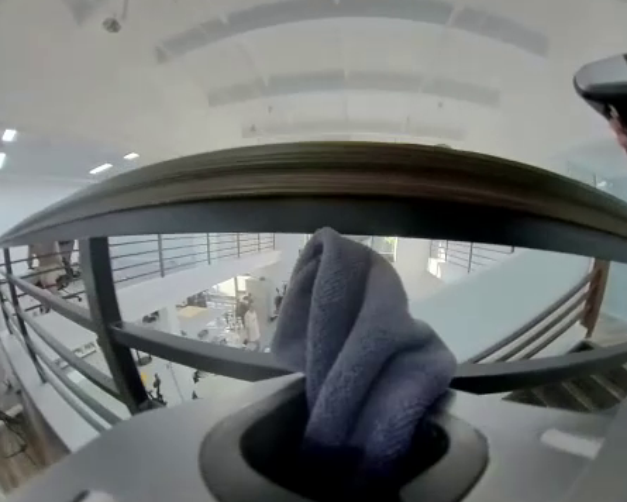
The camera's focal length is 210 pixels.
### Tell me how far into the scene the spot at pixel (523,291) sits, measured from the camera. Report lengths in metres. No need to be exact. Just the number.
1.14

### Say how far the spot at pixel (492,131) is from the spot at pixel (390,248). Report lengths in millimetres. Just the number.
4299

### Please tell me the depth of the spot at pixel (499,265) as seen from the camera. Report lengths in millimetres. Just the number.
1182

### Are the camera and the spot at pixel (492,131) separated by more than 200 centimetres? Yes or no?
yes

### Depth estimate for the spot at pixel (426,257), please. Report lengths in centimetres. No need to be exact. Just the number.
611

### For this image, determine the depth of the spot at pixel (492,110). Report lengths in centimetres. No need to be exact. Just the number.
250

